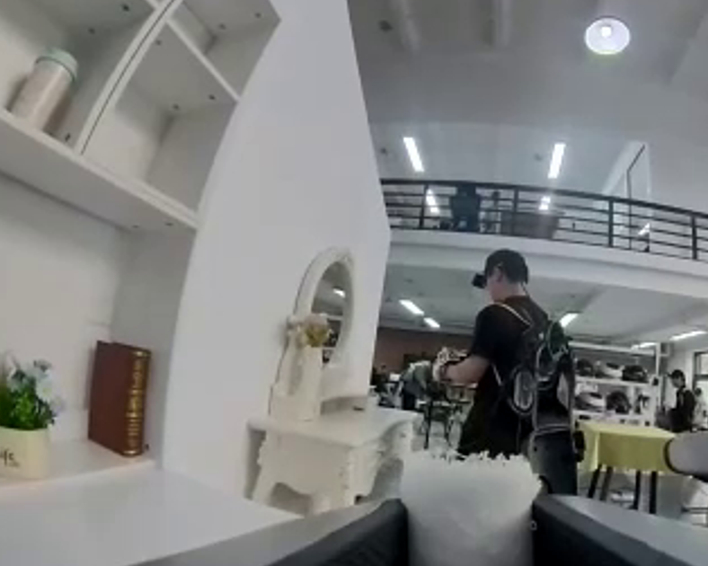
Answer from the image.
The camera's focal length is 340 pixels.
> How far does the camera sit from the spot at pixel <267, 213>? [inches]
51.9 in
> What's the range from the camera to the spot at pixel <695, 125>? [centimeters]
341.9 cm
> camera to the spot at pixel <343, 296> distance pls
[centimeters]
201.8 cm
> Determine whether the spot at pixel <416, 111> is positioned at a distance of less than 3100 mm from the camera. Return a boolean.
False
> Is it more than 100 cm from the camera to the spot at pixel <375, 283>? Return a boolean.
True
